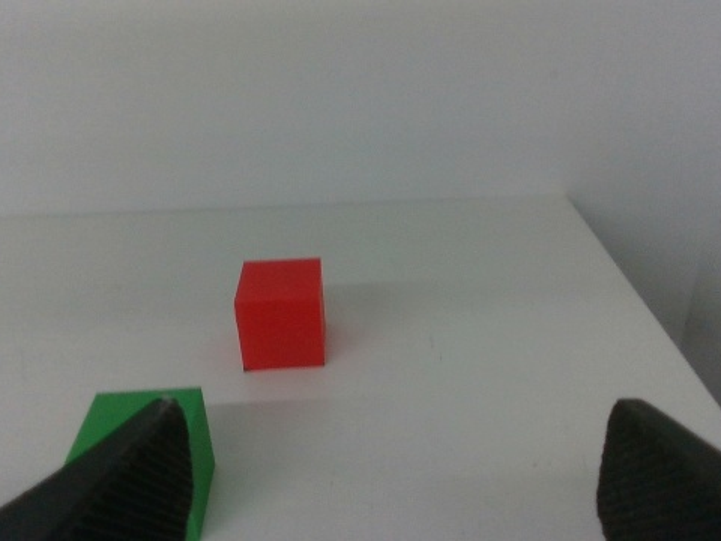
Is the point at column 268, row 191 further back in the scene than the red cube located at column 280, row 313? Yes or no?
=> yes
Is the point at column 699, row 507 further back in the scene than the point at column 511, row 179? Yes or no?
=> no
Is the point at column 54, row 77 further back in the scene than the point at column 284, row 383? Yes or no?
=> yes
